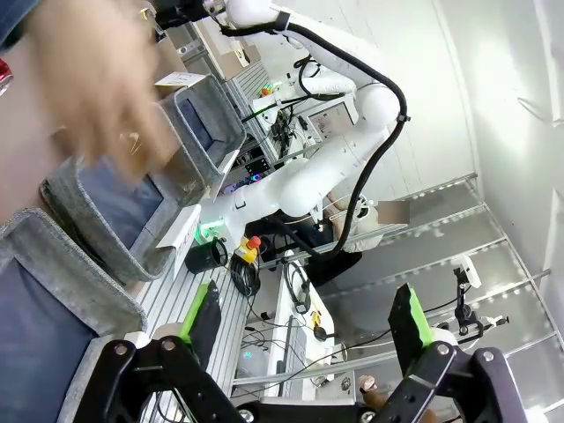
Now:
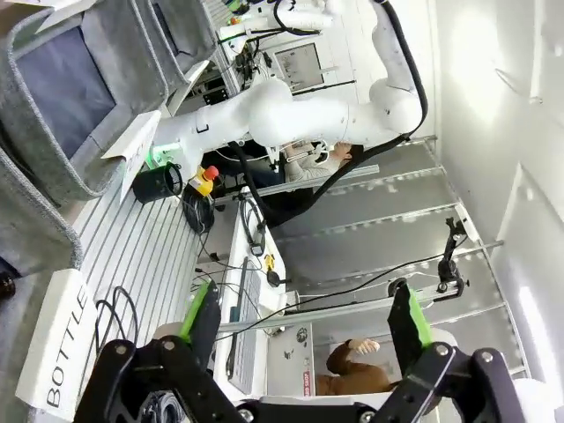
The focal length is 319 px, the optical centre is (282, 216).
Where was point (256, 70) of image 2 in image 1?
[293, 135]
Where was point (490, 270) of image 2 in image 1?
[539, 300]
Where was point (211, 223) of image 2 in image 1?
[257, 287]
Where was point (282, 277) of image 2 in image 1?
[330, 331]
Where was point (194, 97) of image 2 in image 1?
[239, 167]
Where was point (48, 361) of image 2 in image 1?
hidden
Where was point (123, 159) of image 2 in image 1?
[174, 248]
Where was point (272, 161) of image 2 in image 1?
[316, 221]
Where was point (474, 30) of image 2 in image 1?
[492, 62]
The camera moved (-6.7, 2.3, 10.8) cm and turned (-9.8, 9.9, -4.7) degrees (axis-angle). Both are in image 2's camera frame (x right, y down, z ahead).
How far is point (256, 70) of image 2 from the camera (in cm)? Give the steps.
Match in image 1: (293, 135)
Lens distortion: too large to triangulate
Depth by eye ≈ 213.7 cm
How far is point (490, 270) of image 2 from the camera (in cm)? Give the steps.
Match in image 1: (539, 300)
Lens distortion: too large to triangulate
Depth by eye ≈ 243.0 cm
